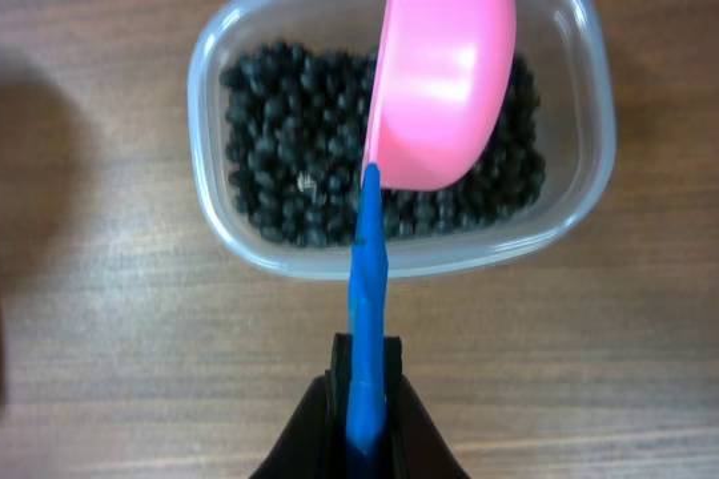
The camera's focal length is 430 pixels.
How far from the tips of my gripper is the bowl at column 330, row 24?
It measures 21.5 cm.

